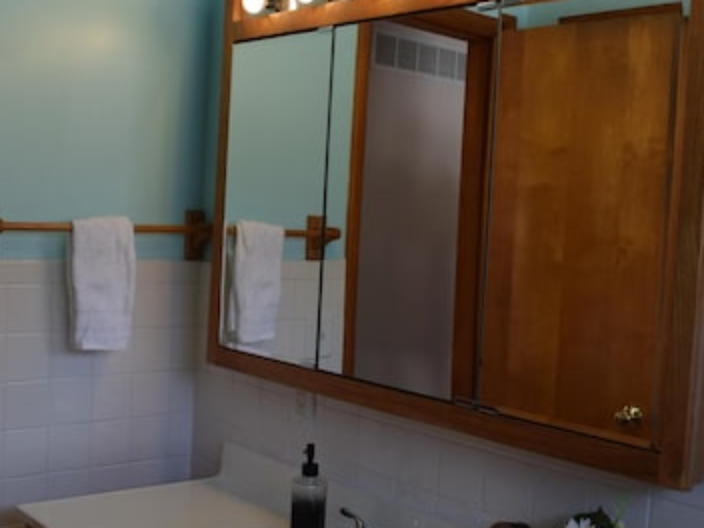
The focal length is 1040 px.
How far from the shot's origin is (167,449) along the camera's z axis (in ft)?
8.61

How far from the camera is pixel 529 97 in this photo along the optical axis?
1.77 metres

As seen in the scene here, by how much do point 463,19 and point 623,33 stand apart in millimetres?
343

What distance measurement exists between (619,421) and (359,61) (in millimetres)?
906

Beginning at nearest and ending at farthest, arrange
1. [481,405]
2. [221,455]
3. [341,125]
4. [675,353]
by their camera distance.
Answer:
[675,353], [481,405], [341,125], [221,455]

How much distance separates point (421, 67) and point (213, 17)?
2.70 ft

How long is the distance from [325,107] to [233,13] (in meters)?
0.40

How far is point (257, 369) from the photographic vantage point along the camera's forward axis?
2332 mm

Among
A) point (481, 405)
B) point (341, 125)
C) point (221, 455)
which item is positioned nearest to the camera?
point (481, 405)

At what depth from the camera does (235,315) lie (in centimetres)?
241

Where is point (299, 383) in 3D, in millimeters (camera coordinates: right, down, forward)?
(-114, 253, 2215)

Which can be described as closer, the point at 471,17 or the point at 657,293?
the point at 657,293

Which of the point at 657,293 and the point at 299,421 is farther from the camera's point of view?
the point at 299,421

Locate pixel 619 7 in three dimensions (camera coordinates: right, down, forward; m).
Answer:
(0.41, -0.40, 1.64)

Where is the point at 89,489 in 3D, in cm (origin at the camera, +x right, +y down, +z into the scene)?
(-64, 55, 248)

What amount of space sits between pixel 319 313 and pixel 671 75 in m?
0.91

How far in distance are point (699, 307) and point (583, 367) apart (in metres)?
0.24

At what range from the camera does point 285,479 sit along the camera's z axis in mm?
2323

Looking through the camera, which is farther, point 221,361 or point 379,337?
point 221,361

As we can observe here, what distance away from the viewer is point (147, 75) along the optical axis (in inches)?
98.2

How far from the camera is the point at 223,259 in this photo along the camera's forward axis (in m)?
2.44

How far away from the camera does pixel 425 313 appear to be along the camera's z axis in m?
1.94

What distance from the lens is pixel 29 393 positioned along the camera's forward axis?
236 cm
